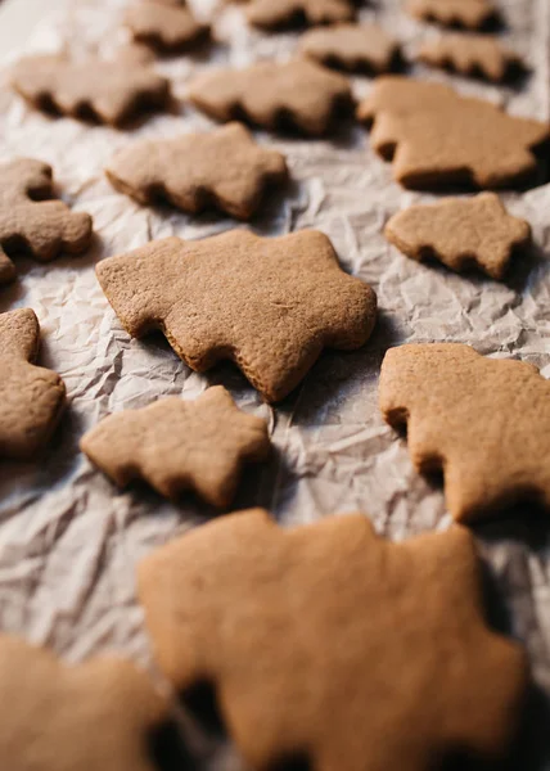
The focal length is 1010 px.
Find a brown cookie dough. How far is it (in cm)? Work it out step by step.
Position in the image: (334, 640)
Edge pixels: (138, 582), (523, 694)
Span in pixels = sqrt((523 - 138)^2 + (694 - 582)^2) = 401 px
Physical span ≈ 9.8 cm
Depth = focal length * physical span / span in pixels = 1010 * 9.8 / 401 = 24.7 cm
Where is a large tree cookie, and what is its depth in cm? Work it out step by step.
Position in the image: (243, 302)
Edge pixels: (99, 282), (374, 318)
Span in pixels = sqrt((374 - 99)^2 + (318 - 282)^2) = 277 px
Physical span ≈ 8.6 cm
Depth = focal length * physical span / span in pixels = 1010 * 8.6 / 277 = 31.4 cm
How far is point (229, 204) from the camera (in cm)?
35.3
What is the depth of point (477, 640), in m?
0.25
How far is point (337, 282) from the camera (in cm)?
32.1
